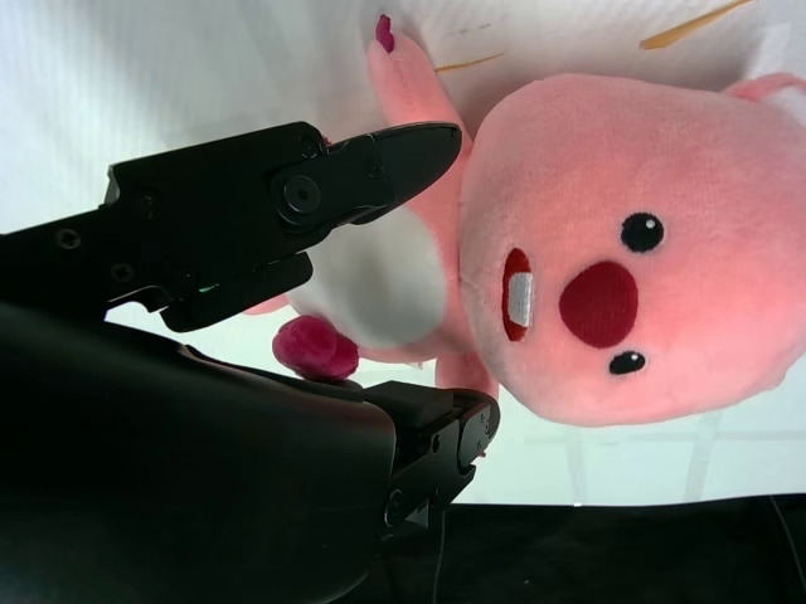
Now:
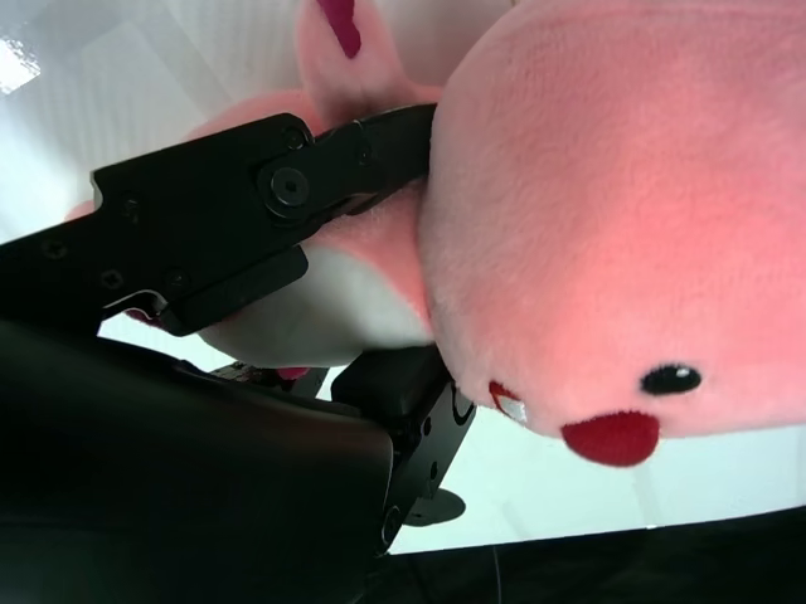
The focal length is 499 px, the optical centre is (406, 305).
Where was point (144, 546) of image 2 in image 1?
on the gripper
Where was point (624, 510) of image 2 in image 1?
[560, 489]
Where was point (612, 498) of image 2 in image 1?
[554, 480]
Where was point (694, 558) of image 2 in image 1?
[606, 532]
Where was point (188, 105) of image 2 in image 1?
hidden
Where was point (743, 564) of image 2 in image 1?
[643, 541]
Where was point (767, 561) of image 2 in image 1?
[661, 540]
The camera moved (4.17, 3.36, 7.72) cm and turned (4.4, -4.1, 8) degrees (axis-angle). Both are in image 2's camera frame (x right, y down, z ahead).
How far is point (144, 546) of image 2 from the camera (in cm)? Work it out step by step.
Match in image 1: it moves with the camera, so can't triangulate
Depth ≈ 5.8 cm
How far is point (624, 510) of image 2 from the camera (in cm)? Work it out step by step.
Match in image 1: (560, 489)
Lens distortion: small
Corrected for the turn = (560, 489) rotated by (-4.4, 4.1, -8) degrees = (634, 512)
Shift in x = 634 − 624 = 10 px
Pixels from centre = 634 − 406 = 228 px
Depth = (focal length × move right − pixels from centre × move ahead) ÷ shift = (499 × 4.17 − 228 × 7.72) ÷ 10 = (2080.83 − 1760.16) ÷ 10 = 320.67 ÷ 10 = 32.1 cm
